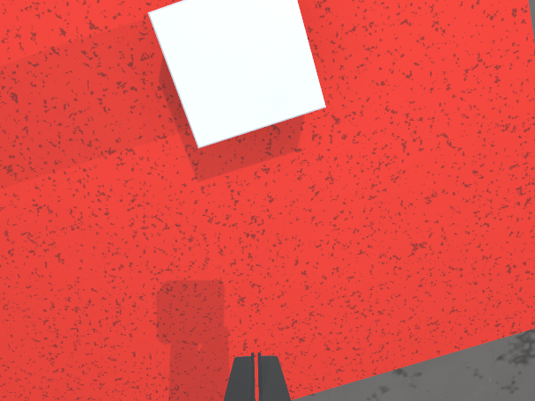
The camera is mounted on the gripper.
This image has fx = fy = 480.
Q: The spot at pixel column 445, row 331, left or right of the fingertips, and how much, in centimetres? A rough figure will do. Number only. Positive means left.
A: -12
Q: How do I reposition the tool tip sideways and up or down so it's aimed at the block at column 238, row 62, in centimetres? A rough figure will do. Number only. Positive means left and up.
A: +1, +6
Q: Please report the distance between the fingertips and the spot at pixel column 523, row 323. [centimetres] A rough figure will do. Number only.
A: 24
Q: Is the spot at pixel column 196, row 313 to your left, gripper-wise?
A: Yes.
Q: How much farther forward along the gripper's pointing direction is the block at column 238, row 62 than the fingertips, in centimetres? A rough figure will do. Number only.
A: 10
